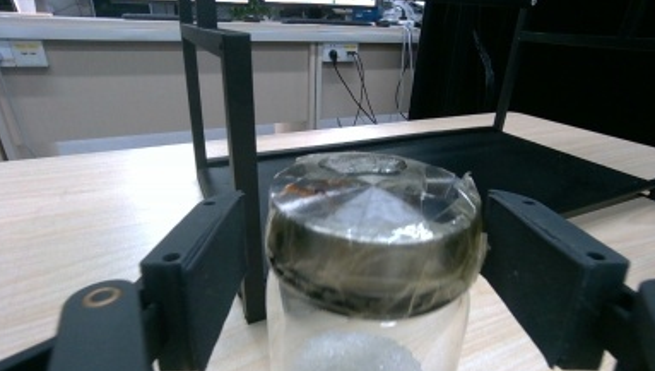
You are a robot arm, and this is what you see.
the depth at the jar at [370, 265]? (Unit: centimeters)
about 7.3 centimeters
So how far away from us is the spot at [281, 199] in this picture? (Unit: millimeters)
about 74 millimeters
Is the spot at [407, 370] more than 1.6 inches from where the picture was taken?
yep
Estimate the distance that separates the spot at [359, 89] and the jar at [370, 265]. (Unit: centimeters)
about 164.6 centimeters
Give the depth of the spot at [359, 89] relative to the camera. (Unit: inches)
about 65.1 inches
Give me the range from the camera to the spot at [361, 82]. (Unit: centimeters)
about 164.0 centimeters
